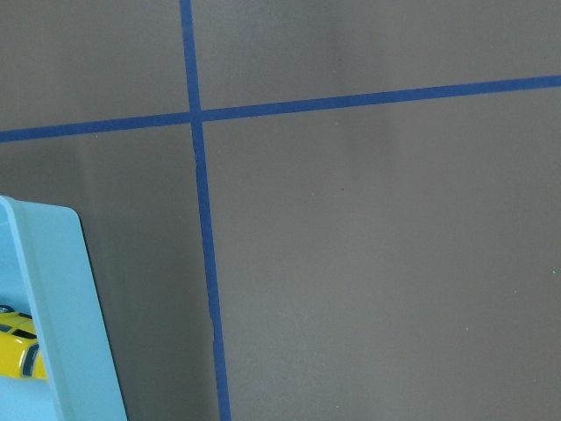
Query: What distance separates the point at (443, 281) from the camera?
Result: 36.8 centimeters
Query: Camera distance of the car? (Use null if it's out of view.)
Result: 32.1 centimeters
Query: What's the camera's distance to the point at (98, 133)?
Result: 36.3 centimeters
